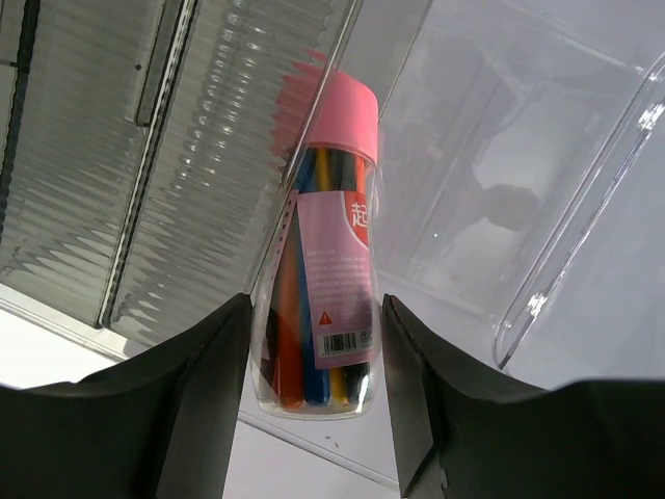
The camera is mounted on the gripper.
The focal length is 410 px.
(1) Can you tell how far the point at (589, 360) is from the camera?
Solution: 37.8 cm.
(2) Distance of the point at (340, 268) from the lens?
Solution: 13.3 cm.
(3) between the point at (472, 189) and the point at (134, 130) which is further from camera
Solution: The point at (472, 189).
